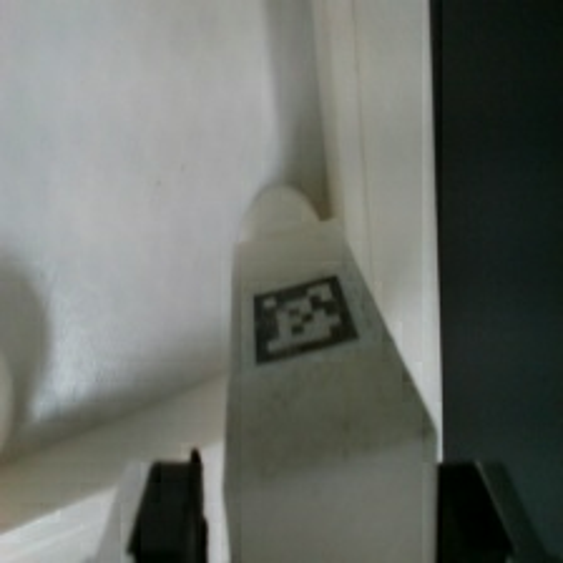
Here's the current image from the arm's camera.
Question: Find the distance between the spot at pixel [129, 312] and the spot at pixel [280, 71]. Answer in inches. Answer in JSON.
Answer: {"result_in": 2.8}

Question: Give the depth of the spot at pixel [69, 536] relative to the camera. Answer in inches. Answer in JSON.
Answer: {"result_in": 5.0}

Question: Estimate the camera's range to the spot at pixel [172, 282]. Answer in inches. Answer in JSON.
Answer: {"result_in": 5.6}

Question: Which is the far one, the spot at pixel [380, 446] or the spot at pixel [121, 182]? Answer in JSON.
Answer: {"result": "spot at pixel [121, 182]"}

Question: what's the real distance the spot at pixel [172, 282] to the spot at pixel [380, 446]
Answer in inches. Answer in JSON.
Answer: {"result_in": 3.9}

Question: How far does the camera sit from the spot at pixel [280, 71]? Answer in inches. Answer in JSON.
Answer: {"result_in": 5.2}

